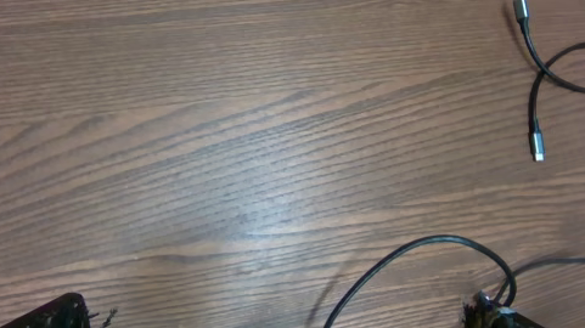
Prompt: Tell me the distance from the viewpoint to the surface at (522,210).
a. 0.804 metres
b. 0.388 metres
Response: b. 0.388 metres

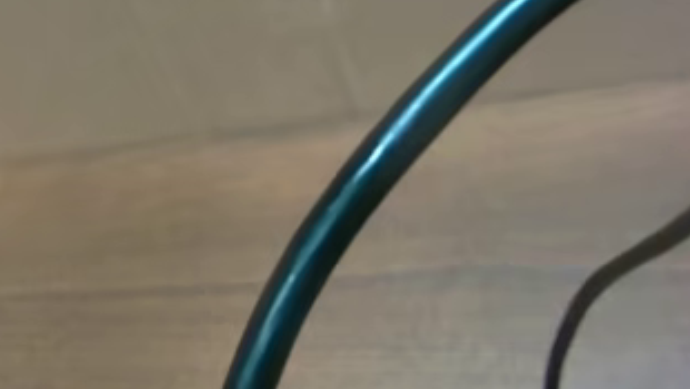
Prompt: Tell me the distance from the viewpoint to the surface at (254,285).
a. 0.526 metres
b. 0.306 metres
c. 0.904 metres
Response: a. 0.526 metres

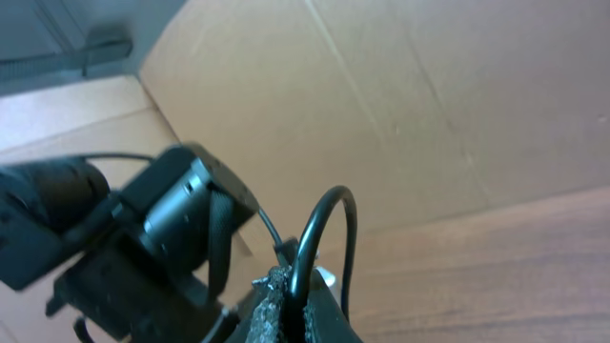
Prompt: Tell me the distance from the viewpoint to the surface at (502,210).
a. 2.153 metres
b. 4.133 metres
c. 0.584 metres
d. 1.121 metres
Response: c. 0.584 metres

